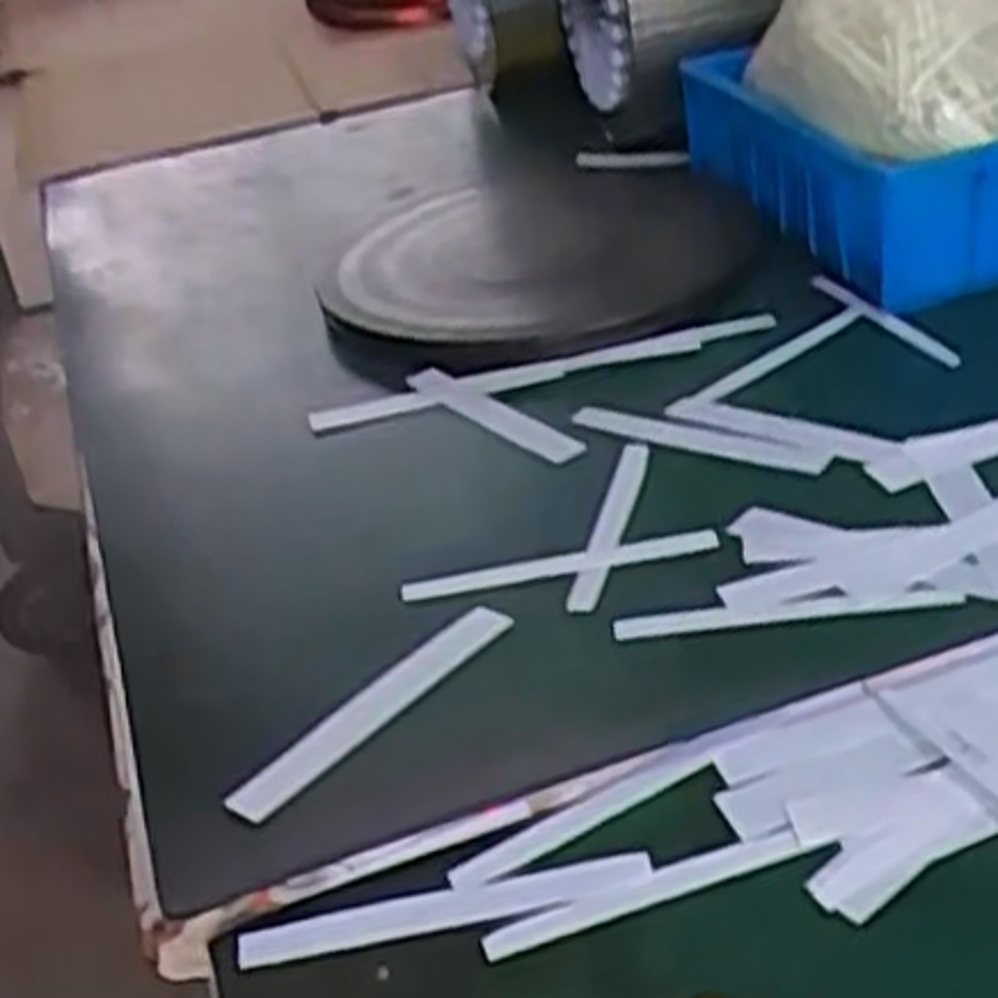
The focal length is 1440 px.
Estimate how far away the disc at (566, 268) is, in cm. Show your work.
Edge pixels: (319, 307), (753, 215)
Real span ≈ 19.5 cm
Apparent span = √((753 − 319)² + (307 − 215)²) = 444 px
Distance from the camera = focal length × real span ÷ apparent span = 1440 × 19.5 ÷ 444 = 63.2 cm
